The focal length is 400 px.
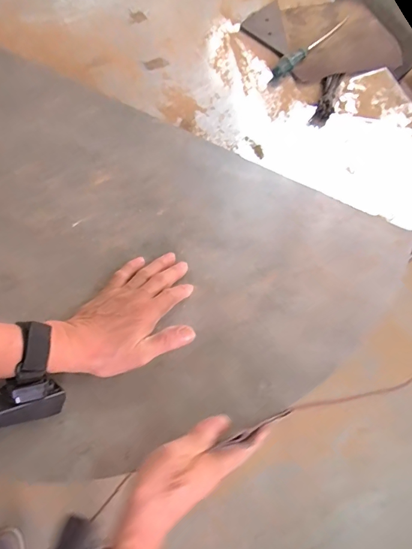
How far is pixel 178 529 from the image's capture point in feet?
4.410

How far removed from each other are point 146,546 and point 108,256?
0.312 m

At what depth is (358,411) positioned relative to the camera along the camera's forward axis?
1.446 metres

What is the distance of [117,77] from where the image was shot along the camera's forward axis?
723mm

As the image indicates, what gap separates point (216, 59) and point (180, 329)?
1.959 ft

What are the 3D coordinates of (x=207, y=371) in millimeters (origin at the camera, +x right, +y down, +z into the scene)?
(2, 114, 464)

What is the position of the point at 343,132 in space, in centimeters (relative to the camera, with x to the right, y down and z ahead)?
(26.5, -27.3, 76.6)

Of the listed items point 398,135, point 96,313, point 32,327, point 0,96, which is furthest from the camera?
point 398,135

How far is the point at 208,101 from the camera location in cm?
73.1

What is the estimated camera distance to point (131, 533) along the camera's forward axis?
0.339m

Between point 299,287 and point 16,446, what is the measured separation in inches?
14.80

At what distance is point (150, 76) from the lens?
0.730m

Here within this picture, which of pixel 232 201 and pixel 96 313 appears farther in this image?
pixel 232 201

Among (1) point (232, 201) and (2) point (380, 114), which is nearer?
(1) point (232, 201)

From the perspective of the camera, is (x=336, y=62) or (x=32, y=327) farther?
(x=336, y=62)

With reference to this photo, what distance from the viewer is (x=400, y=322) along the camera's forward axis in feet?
5.846

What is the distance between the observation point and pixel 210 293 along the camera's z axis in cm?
50.3

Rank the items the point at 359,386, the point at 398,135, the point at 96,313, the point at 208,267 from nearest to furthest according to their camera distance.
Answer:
the point at 96,313 < the point at 208,267 < the point at 398,135 < the point at 359,386

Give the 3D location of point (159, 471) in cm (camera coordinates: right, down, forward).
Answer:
(-4.1, 17.7, 35.7)

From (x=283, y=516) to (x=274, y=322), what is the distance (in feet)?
3.549

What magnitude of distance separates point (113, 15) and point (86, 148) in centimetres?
41.5

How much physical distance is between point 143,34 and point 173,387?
681mm

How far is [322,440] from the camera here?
1.400 meters
